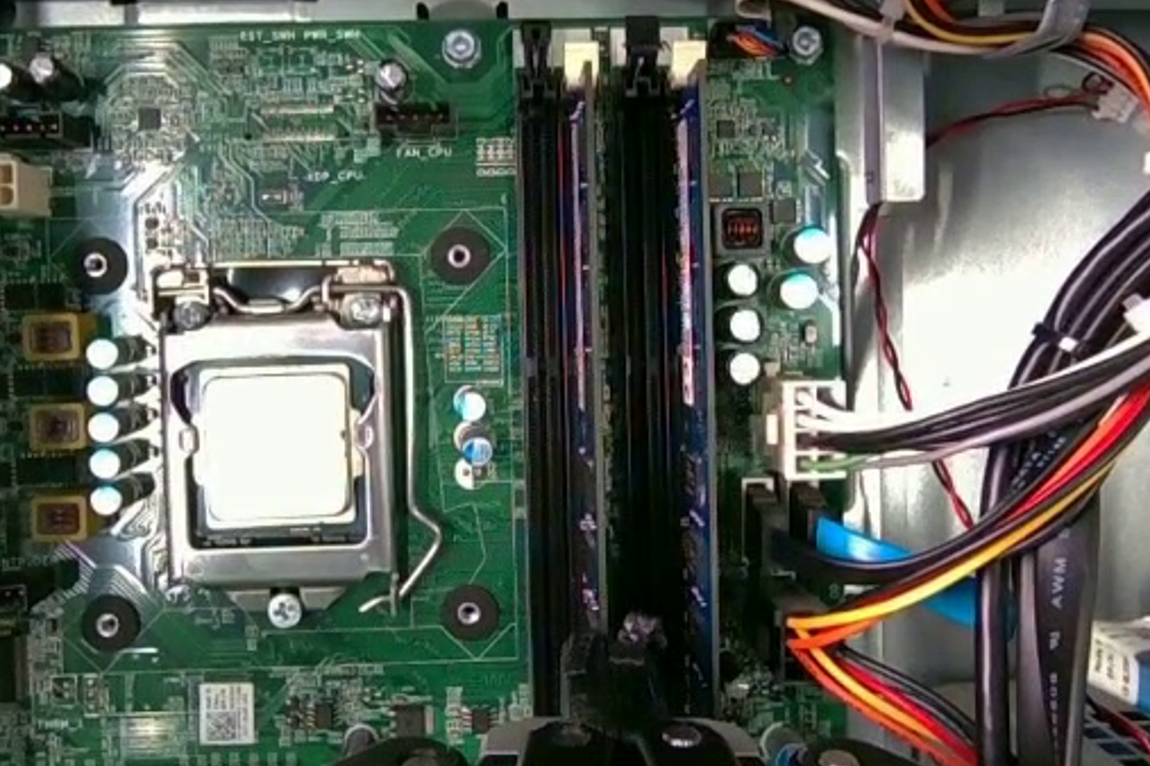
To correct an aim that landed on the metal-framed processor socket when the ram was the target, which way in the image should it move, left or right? right
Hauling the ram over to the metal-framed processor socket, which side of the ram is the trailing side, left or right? right
